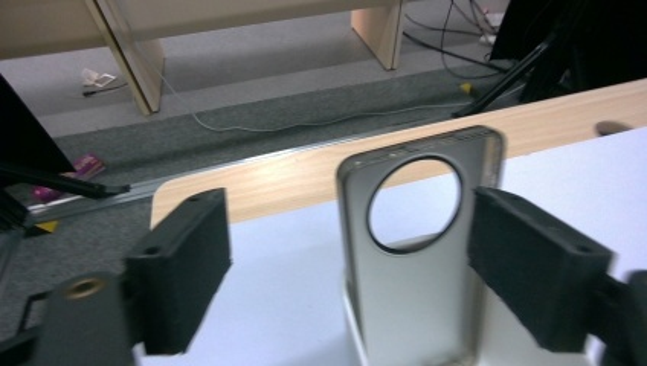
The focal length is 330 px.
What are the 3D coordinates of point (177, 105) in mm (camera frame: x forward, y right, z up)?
(1587, -693, 370)

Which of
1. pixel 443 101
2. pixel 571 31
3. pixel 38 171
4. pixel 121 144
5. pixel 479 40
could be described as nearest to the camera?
pixel 38 171

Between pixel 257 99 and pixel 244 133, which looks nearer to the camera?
pixel 244 133

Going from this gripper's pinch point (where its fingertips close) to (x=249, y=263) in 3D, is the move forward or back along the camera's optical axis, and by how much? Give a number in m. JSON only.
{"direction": "forward", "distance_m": 0.164}

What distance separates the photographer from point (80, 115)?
1.558 meters

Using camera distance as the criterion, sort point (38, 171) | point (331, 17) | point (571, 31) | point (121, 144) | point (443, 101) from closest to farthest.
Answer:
point (38, 171), point (571, 31), point (121, 144), point (443, 101), point (331, 17)

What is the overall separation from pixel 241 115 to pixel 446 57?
45.32 inches

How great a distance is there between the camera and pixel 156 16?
4.211 feet

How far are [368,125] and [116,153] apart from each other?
1.072 meters

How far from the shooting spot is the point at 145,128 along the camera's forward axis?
147.7 cm

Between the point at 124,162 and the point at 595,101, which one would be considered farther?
the point at 124,162

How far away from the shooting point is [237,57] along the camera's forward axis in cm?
188.5

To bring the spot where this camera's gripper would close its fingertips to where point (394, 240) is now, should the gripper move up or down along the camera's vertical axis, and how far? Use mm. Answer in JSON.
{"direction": "down", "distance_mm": 43}

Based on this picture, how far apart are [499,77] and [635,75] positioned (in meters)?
0.622

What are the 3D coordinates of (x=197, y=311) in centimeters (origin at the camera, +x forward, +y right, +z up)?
(7.6, -2.9, -3.0)

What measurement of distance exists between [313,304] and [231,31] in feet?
7.243

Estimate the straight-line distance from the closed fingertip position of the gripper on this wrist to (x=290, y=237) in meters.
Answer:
0.187

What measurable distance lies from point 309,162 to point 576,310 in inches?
12.84

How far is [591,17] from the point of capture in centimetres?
113.2

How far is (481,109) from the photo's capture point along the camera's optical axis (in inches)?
54.19

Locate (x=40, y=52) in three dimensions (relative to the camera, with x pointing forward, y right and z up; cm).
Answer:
(125.1, -107.3, 49.7)

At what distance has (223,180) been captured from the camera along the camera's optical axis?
0.366 meters

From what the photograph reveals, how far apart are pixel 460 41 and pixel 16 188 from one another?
2.232 m

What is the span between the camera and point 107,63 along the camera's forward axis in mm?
1875

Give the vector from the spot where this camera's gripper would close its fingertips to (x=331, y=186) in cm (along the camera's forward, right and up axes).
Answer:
(23.8, 0.0, 0.2)

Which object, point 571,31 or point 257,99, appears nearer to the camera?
point 571,31

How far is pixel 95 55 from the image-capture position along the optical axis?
193.7 centimetres
